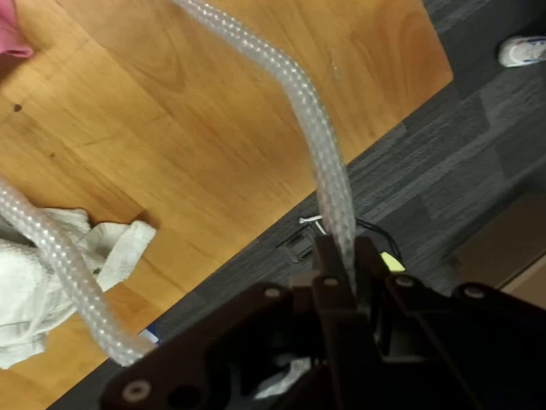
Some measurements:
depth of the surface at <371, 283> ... 14.4cm
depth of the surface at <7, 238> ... 32.2cm
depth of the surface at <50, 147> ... 33.1cm
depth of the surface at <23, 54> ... 29.1cm
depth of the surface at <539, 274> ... 170.9cm
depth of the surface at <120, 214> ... 37.5cm
